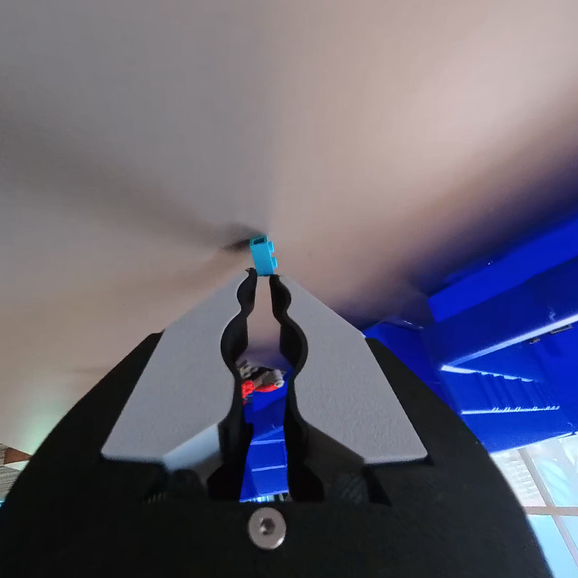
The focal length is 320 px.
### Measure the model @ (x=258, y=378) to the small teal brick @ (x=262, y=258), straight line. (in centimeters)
12.7 cm

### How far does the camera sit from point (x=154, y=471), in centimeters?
5.8 cm

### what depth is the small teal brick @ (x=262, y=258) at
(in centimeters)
14.3 cm

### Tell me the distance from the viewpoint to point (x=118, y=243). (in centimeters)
13.1 cm

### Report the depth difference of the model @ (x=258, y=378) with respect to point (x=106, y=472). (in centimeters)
18.3 cm

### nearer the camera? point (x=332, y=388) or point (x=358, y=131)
point (x=332, y=388)

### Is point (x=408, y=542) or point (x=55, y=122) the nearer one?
point (x=408, y=542)

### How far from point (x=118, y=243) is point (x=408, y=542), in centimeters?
13.5 cm

